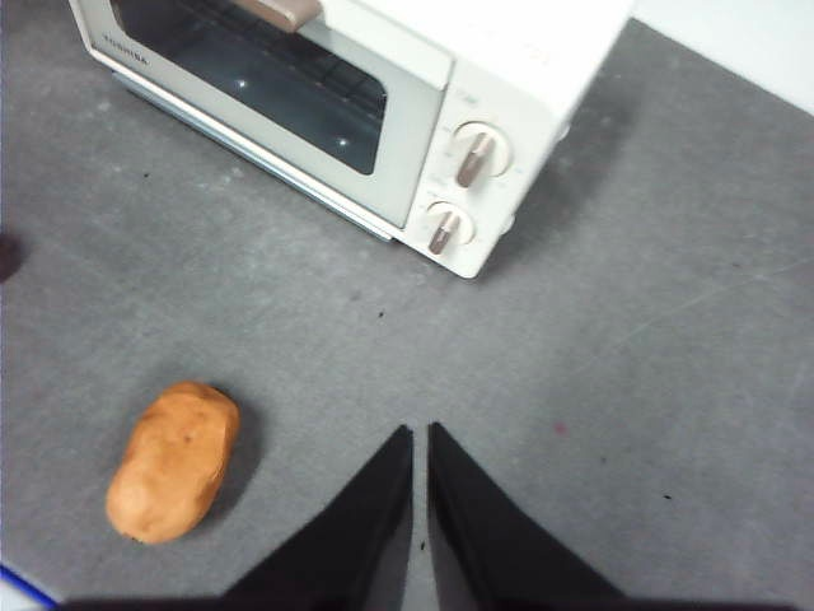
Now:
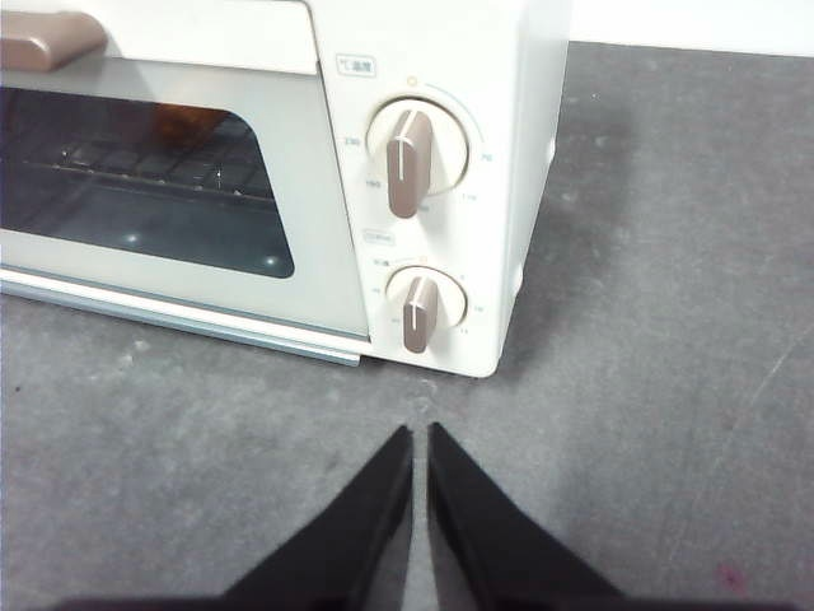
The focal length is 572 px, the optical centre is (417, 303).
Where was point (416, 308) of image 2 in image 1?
[445, 232]
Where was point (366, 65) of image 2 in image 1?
[473, 100]
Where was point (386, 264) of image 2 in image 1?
[434, 195]
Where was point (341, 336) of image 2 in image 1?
[384, 221]
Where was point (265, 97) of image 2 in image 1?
[406, 83]
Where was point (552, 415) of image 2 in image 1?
[495, 312]
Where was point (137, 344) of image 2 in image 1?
[234, 170]
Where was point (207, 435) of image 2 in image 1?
[278, 254]
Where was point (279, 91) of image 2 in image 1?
[416, 85]
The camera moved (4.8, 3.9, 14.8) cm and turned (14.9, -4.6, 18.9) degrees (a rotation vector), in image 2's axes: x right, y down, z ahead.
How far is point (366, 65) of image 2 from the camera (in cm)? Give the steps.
Match in image 1: (473, 100)
Lens distortion: small
Corrected for the turn = (473, 100) rotated by (-14.9, 4.6, -18.9) degrees = (473, 239)
Disparity in y = 239 - 65 = 174 px
Pixels from centre = 239 - 303 = -64 px
Depth = (focal length * move down - pixels from centre * move ahead) / disparity = (572 * 3.9 - (-64) * 14.8) / 174 = (2230.8 - (-947.2)) / 174 = 3178 / 174 = 18.3 cm
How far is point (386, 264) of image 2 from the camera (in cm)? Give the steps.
Match in image 1: (434, 195)
Lens distortion: small
Corrected for the turn = (434, 195) rotated by (-14.9, 4.6, -18.9) degrees = (468, 335)
Disparity in x = 468 - 386 = 82 px
Pixels from centre = 468 - 417 = 51 px
Depth = (focal length * move right - pixels from centre * move ahead) / disparity = (572 * 4.8 - 51 * 14.8) / 82 = (2745.6 - 754.8) / 82 = 1990.8 / 82 = 24.3 cm
